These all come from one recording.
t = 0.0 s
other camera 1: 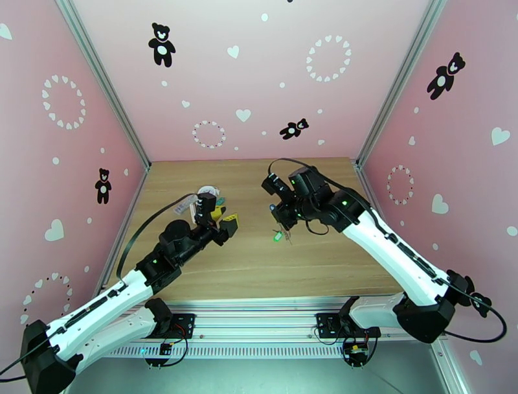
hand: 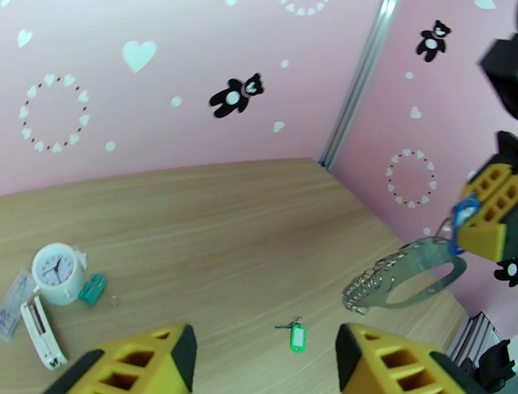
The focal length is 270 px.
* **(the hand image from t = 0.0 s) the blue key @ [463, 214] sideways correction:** 13 cm right
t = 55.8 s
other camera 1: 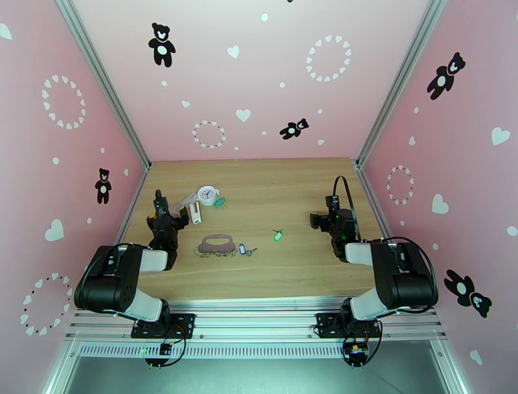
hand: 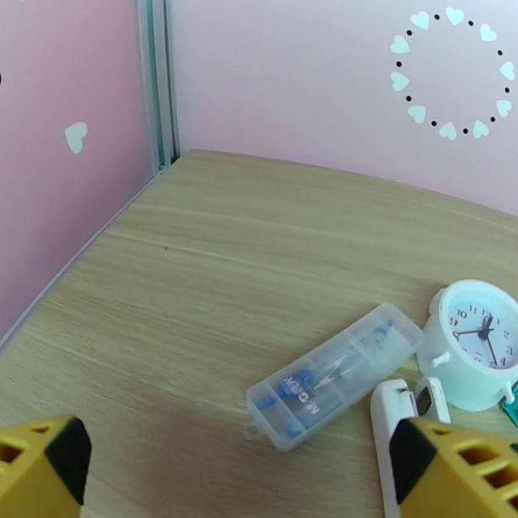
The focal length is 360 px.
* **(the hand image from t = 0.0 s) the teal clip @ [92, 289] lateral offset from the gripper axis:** 25 cm left
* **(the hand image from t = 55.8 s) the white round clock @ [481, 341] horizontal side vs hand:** right
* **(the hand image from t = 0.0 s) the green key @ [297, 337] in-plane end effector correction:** 5 cm right, 26 cm down
